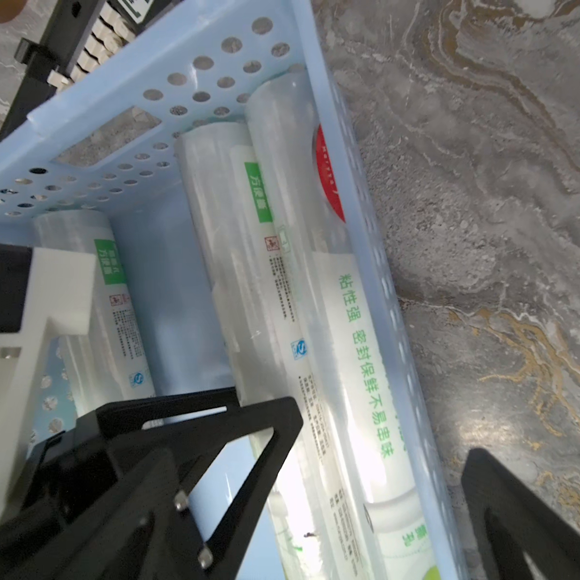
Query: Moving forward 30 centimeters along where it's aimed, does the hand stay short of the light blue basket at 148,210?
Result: no
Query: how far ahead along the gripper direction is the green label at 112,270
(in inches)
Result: Roughly 6.0 inches ahead of the tips.
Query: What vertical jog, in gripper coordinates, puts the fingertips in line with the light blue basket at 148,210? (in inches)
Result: The gripper should go 1.0 inches up.
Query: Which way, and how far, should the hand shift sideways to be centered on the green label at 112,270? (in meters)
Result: Around 0.157 meters left.
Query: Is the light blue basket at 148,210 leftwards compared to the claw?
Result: yes
